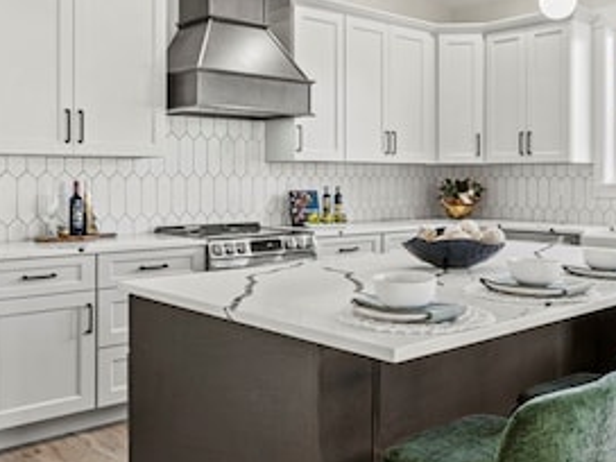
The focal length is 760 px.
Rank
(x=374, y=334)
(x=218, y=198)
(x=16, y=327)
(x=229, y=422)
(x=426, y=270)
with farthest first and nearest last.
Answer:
(x=218, y=198), (x=16, y=327), (x=426, y=270), (x=229, y=422), (x=374, y=334)

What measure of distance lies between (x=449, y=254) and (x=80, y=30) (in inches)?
102

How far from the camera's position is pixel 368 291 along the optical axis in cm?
232

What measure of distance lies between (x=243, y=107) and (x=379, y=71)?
1424 mm

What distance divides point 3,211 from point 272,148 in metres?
1.82

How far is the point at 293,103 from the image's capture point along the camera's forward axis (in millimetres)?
4870

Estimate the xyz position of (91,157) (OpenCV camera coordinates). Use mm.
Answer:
(-1248, -436, 4485)

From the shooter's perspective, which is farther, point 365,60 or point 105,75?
point 365,60

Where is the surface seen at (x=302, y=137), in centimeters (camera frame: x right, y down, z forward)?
(-3, -65, 518)

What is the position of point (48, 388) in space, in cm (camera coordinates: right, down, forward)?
(-126, 76, 388)

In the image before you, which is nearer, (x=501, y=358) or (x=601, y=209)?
(x=501, y=358)

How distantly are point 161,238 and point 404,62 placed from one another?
252cm

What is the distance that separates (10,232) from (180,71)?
1302 millimetres

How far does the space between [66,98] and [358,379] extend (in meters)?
2.83

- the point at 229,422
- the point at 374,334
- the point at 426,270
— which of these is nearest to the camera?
the point at 374,334

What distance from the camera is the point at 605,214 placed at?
5.56m

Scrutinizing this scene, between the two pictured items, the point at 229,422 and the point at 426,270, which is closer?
the point at 229,422

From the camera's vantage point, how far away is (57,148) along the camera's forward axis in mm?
4147

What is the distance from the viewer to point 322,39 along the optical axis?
17.1 ft

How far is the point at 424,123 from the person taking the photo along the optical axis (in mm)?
5952

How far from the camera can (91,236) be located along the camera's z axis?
14.2 ft

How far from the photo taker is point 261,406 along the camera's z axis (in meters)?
2.06

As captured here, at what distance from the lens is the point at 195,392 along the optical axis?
2293mm
